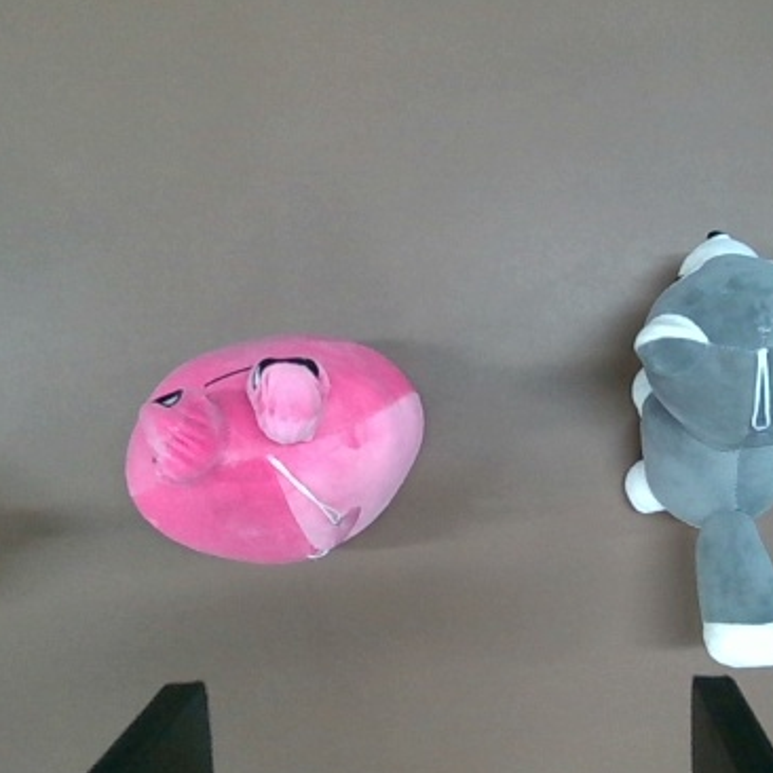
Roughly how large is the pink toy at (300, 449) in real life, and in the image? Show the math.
Actual size ≈ 17.7 cm
Edges: (129, 449), (419, 449)
Size in pixels = 419 - 129 = 290 px
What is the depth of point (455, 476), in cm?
61.2
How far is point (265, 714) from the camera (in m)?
0.617
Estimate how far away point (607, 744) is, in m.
0.620
